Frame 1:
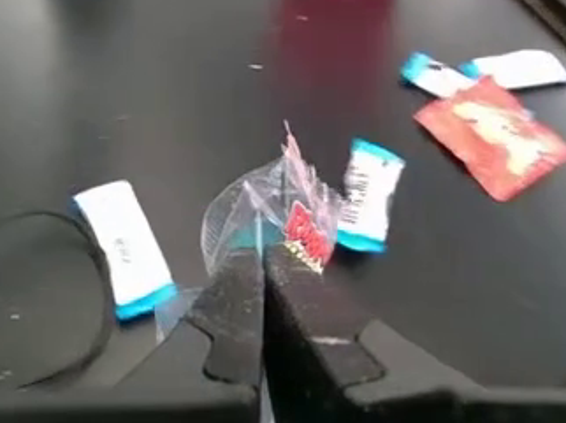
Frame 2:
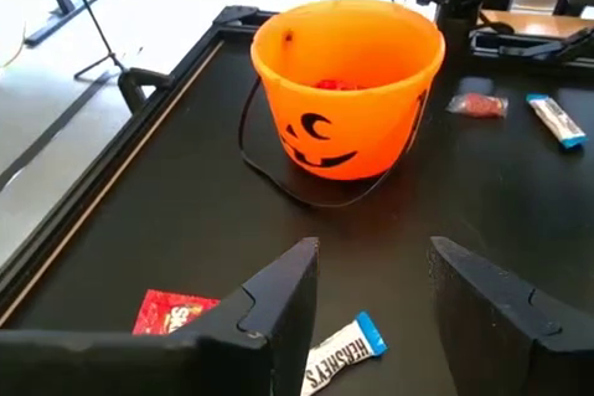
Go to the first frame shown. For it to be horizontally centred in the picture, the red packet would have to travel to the left.
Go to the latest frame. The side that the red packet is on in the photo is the left.
